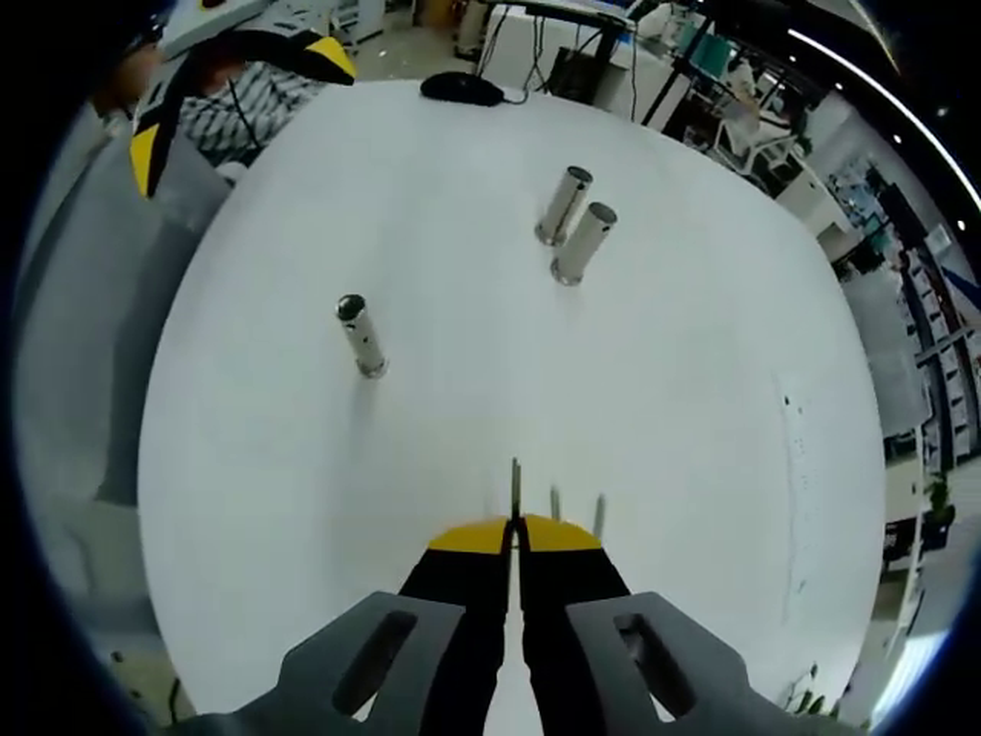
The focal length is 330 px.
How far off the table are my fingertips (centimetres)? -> 4.3 cm
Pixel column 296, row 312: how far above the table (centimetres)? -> 0.0 cm
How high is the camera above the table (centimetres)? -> 17.8 cm
